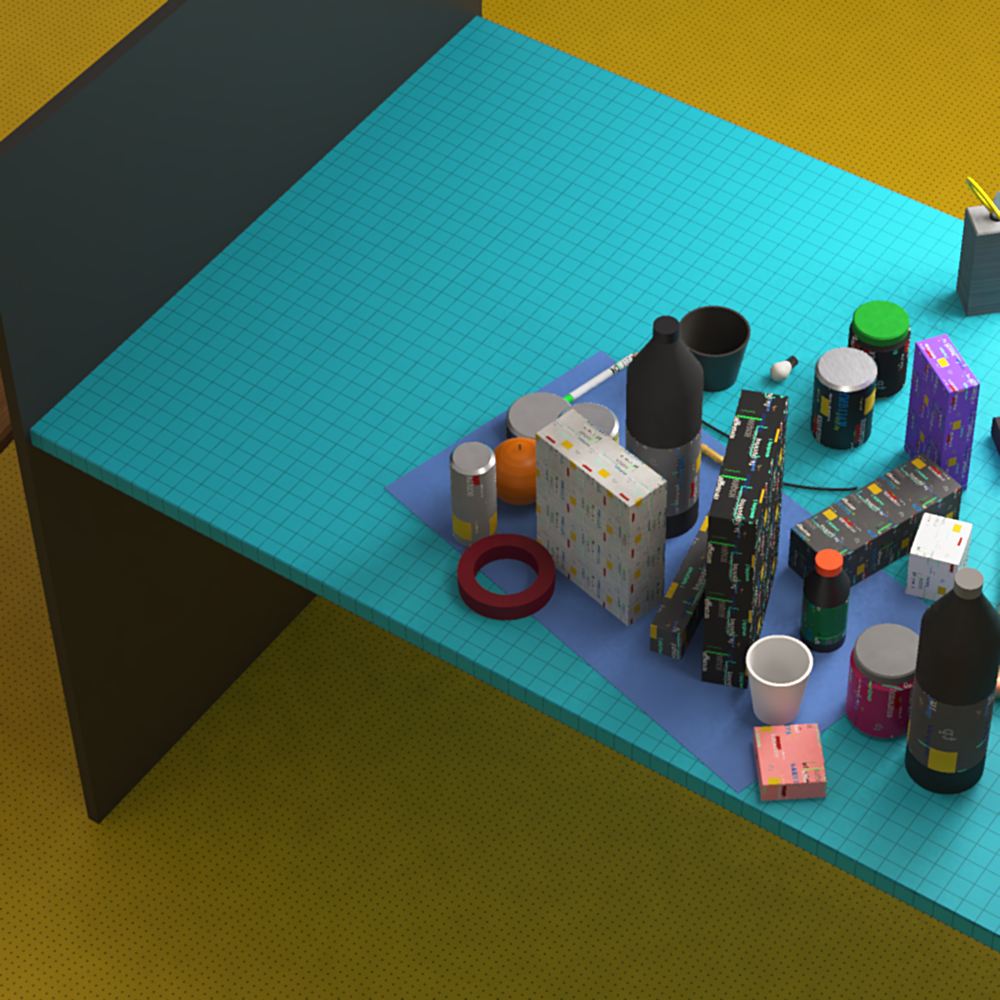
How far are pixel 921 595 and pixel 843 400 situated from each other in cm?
26.1

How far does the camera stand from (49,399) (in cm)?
387.5

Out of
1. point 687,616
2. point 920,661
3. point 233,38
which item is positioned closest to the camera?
point 920,661

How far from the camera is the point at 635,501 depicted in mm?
3483

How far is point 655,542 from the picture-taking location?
3.564 metres

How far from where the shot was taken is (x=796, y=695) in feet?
11.432

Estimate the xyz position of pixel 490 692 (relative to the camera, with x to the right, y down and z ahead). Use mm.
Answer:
(-14, 281, 4594)

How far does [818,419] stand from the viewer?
12.436 ft

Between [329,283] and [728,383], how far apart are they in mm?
539

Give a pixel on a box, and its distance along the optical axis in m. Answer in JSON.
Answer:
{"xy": [876, 520], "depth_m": 3.644}

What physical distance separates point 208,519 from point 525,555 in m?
0.386

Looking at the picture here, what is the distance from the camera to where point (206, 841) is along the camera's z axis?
4.423 meters

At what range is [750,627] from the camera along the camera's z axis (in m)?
3.483

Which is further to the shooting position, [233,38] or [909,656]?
[233,38]

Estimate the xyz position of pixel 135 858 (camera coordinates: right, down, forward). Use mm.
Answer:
(-510, 502, 4406)

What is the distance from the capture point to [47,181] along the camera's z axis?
12.056 ft

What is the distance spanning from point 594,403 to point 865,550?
14.39 inches

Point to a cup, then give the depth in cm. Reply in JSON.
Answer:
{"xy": [778, 678], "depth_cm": 354.5}

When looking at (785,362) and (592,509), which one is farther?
(785,362)
